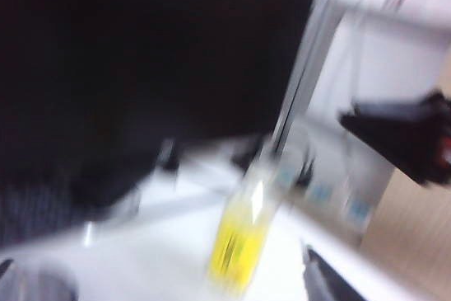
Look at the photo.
The axial distance from the jaws to the bottle is 25.8 cm.
The TCP must translate sideways to align with the bottle, by 6.9 cm right.
